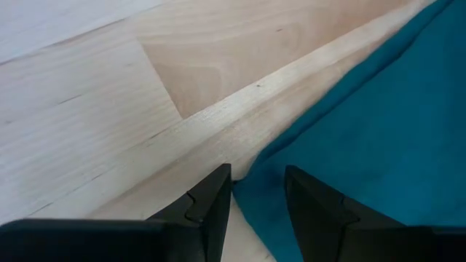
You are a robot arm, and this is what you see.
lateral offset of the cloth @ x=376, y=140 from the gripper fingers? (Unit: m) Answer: 0.071 m to the right
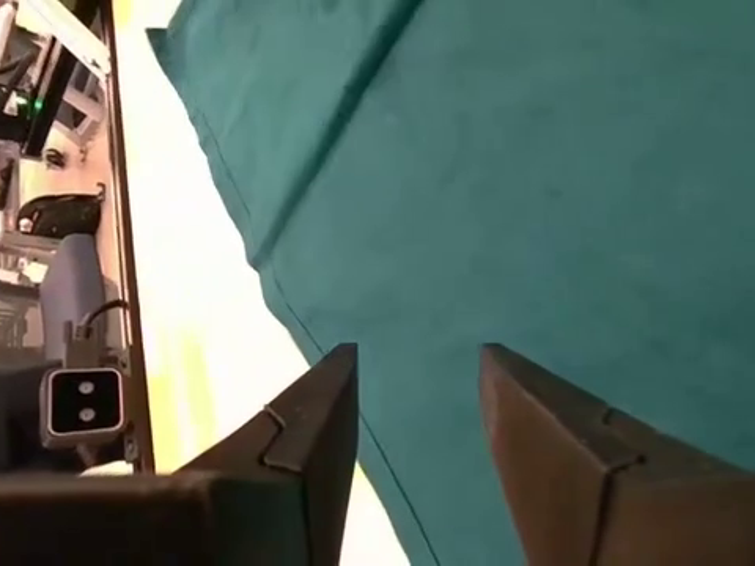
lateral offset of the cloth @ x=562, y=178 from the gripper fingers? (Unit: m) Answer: 0.040 m to the right
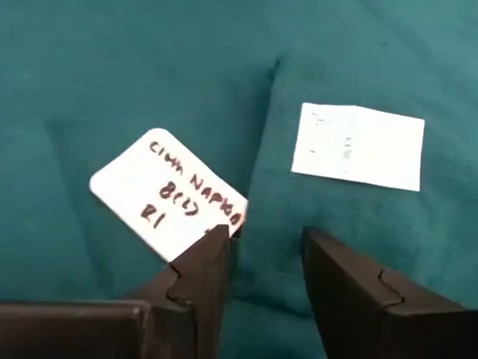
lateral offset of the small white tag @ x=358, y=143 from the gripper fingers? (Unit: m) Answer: 0.033 m to the right
